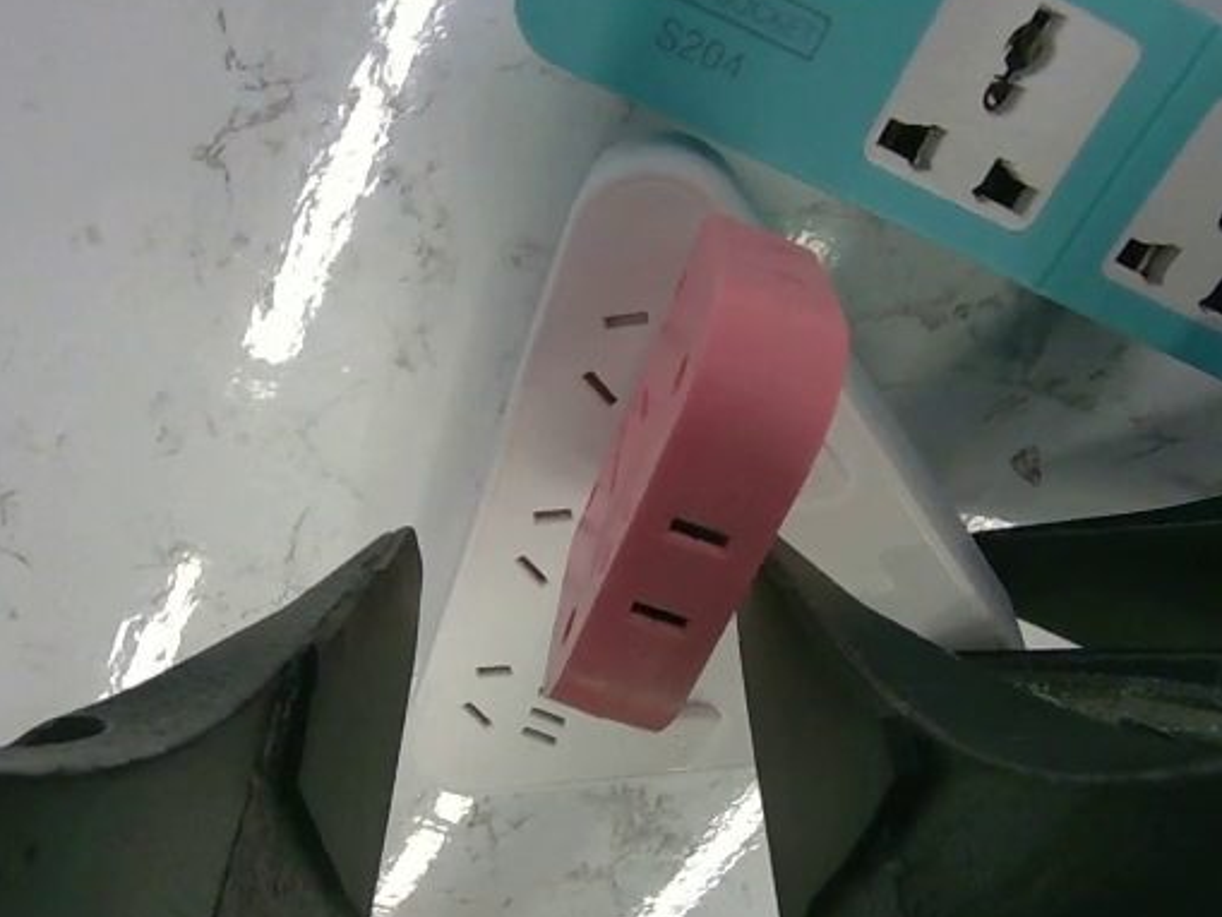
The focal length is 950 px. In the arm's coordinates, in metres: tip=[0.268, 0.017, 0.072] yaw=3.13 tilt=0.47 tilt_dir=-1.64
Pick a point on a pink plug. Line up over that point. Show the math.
Pink plug: at (728, 416)
Going straight down, the gripper lands at: (574, 550)
Gap right in the image ≈ 0.017 m
Gap up in the image ≈ 0.037 m
Image right, in the arm's axes = (cos(yaw), sin(yaw)) = (cos(3.13), sin(3.13)) = (-1.000, 0.012)
Image up, in the arm's axes = (-sin(yaw), cos(yaw)) = (-0.012, -1.000)
Move = gap right × image right + gap up × image up = 0.017 × (-1.000, 0.012) + 0.037 × (-0.012, -1.000) = (-0.017, -0.037) m
New position = tip + move = (0.268, 0.017) + (-0.017, -0.037) = (0.251, -0.020) m
Length of the move = √((-0.017)² + (-0.037)²) = 0.041 m
Lined up before the move (within 0.02 m)? 0.041 ≥ 0.02, so no
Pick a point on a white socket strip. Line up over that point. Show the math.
White socket strip: at (872, 519)
Going straight down, the gripper lands at: (574, 550)
Gap right in the image ≈ 0.054 m
Gap up in the image ≈ -0.005 m (as if seen from straight overhead; perspective puts the point's pixel above the landing spot)
Image right, in the arm's axes = (cos(yaw), sin(yaw)) = (cos(3.13), sin(3.13)) = (-1.000, 0.012)
Image up, in the arm's axes = (-sin(yaw), cos(yaw)) = (-0.012, -1.000)
Move = gap right × image right + gap up × image up = 0.054 × (-1.000, 0.012) + (-0.005) × (-0.012, -1.000) = (-0.054, 0.006) m
New position = tip + move = (0.268, 0.017) + (-0.054, 0.006) = (0.214, 0.023) m
Length of the move = √((-0.054)² + 0.006²) = 0.054 m
Lined up before the move (within 0.02 m)? 0.054 ≥ 0.02, so no
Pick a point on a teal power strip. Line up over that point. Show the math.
Teal power strip: at (855, 20)
Going straight down, the gripper lands at: (574, 550)
Gap right in the image ≈ 0.045 m
Gap up in the image ≈ 0.078 m
Image right, in the arm's axes = (cos(yaw), sin(yaw)) = (cos(3.13), sin(3.13)) = (-1.000, 0.012)
Image up, in the arm's axes = (-sin(yaw), cos(yaw)) = (-0.012, -1.000)
Move = gap right × image right + gap up × image up = 0.045 × (-1.000, 0.012) + 0.078 × (-0.012, -1.000) = (-0.046, -0.077) m
New position = tip + move = (0.268, 0.017) + (-0.046, -0.077) = (0.222, -0.060) m
Length of the move = √((-0.046)² + (-0.077)²) = 0.090 m
Lined up before the move (within 0.02 m)? 0.090 ≥ 0.02, so no
